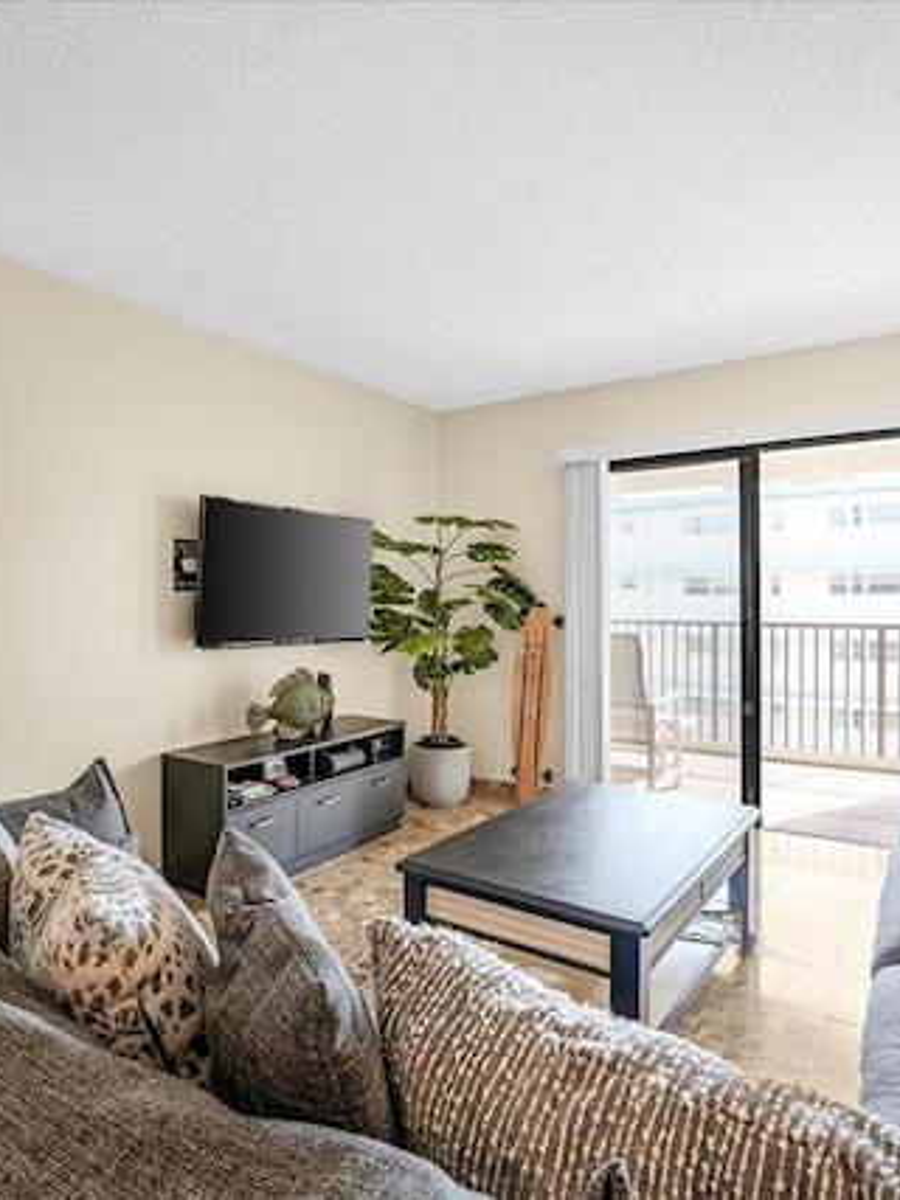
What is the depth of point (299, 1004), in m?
0.693
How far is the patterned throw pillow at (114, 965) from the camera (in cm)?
88.0
